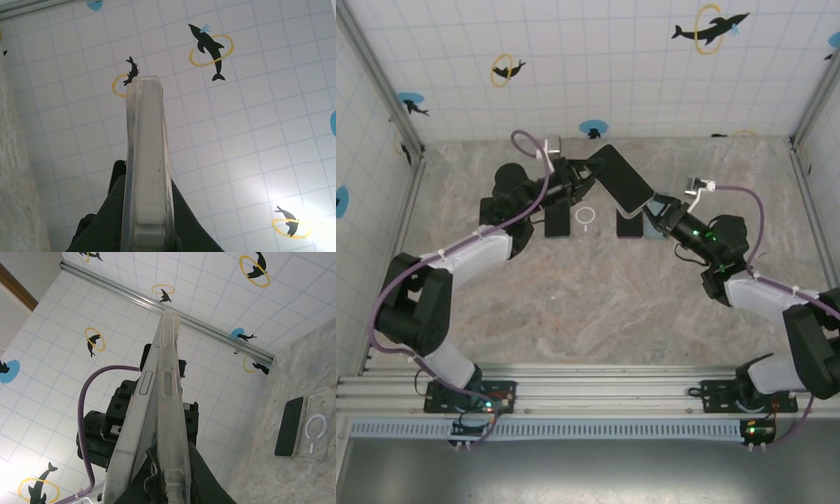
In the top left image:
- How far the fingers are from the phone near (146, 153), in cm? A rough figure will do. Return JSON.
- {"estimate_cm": 3}
